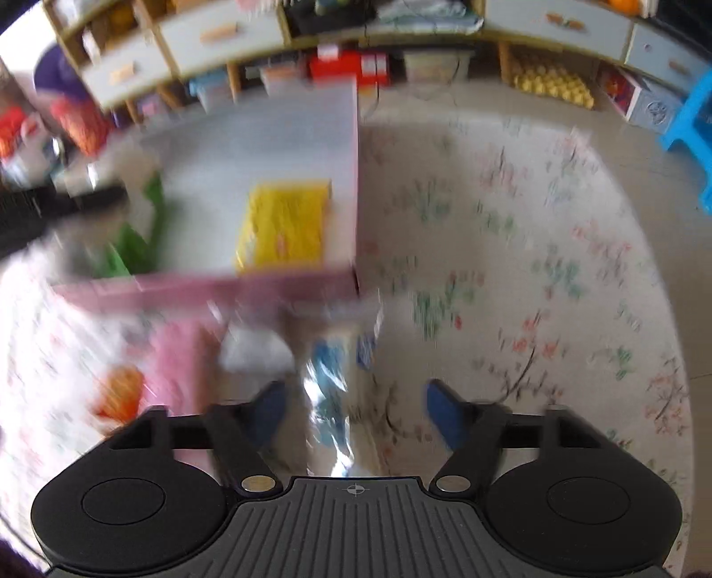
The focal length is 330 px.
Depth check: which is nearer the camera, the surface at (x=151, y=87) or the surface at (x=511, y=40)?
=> the surface at (x=511, y=40)
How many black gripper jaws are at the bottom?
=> Two jaws
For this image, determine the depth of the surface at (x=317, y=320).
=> 8.0 inches
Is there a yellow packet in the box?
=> Yes, there is.
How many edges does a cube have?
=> Twelve edges
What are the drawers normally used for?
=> They are used for storing things.
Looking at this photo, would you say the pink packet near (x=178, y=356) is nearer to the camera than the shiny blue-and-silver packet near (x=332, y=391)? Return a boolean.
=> false
